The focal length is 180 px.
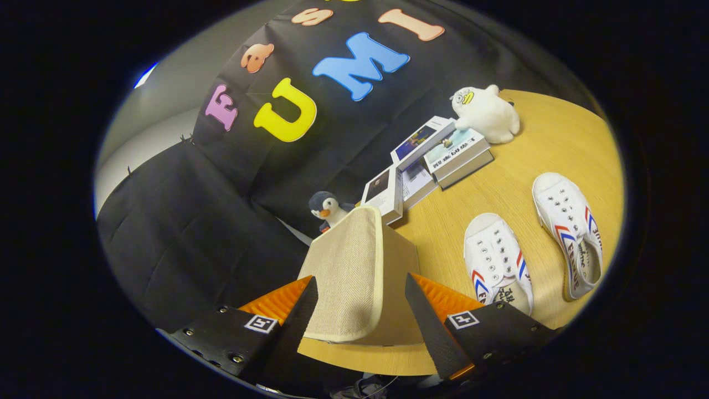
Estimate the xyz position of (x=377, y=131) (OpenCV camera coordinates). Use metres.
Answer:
(0.081, -0.390, 0.758)

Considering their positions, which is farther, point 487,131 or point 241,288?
point 241,288

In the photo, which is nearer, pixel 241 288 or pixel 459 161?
pixel 459 161

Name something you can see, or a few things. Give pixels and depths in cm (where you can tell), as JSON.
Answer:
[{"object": "light wood-grain worktop", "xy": [499, 199], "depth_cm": 28.2}, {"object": "pale grey room wall", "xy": [161, 116]}, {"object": "white duck plush", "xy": [487, 113], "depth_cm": 29.7}, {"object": "box", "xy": [381, 260]}]

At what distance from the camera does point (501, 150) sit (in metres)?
0.332

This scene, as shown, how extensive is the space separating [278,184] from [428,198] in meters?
0.841

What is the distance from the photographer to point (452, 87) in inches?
21.58

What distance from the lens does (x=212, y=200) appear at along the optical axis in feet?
2.547

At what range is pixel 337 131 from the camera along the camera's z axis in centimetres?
77.1

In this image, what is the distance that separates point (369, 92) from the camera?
641 mm

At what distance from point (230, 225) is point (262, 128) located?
2.038 feet

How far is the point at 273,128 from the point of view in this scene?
2.544ft

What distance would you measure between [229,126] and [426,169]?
3.585 feet

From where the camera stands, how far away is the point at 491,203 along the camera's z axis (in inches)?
11.67

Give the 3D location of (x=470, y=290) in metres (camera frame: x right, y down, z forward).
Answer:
(0.179, 0.155, 0.223)

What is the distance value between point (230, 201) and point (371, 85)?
3.319ft

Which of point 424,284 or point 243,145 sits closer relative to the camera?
point 424,284

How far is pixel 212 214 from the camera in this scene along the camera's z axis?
0.745 m
